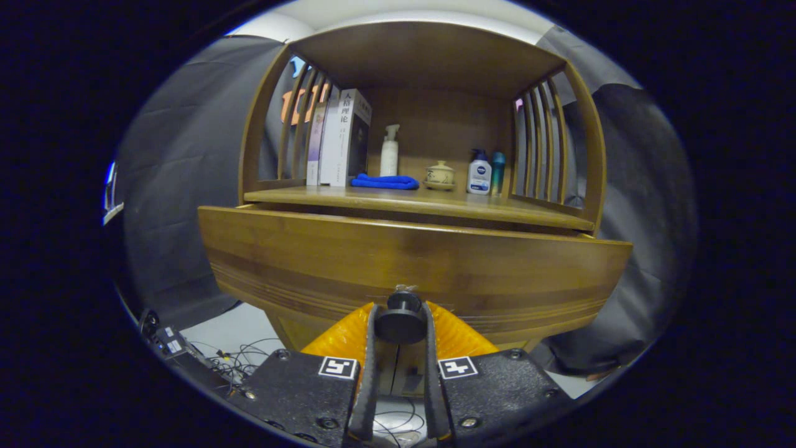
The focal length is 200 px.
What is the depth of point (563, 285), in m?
0.135
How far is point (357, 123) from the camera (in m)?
0.398
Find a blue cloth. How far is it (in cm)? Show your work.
Pixel: (399, 182)
Edge pixels: (352, 179), (418, 183)
Apparent size = √((418 − 352)² + (183 − 179)²) = 66 px
True size ≈ 14.1 cm
Depth = focal length × true size / apparent size = 200 × 14.1 / 66 = 42.7 cm
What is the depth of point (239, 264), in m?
0.166
